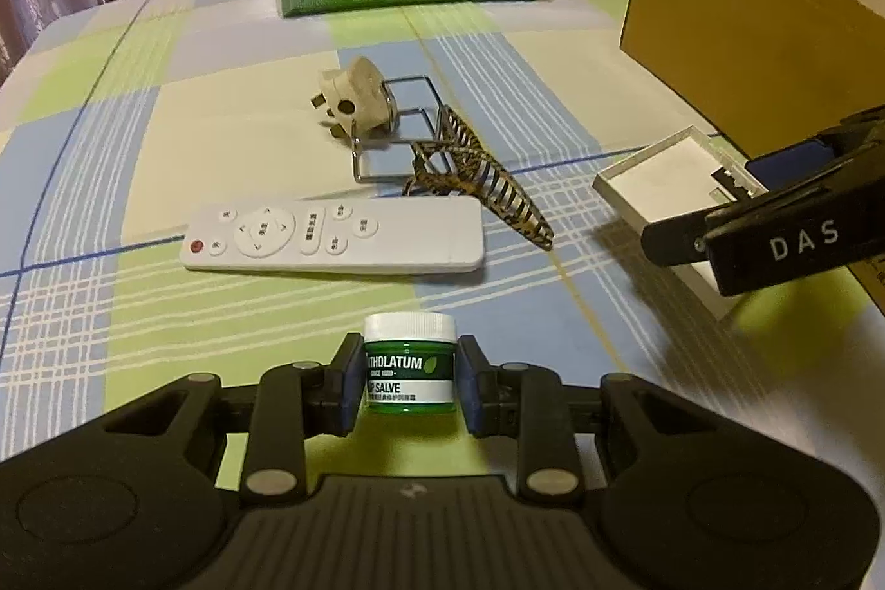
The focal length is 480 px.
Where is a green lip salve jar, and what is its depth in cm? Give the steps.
Location: (411, 349)
Edge pixels: (410, 312), (410, 413)
Apparent size = 413 - 312 = 101 px
True size ≈ 3.1 cm
Distance = focal length · true size / apparent size = 480 · 3.1 / 101 = 14.7 cm
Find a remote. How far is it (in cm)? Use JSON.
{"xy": [358, 233], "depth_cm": 21.4}
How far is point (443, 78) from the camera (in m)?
0.338
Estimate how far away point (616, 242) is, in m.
0.234
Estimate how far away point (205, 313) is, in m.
0.201
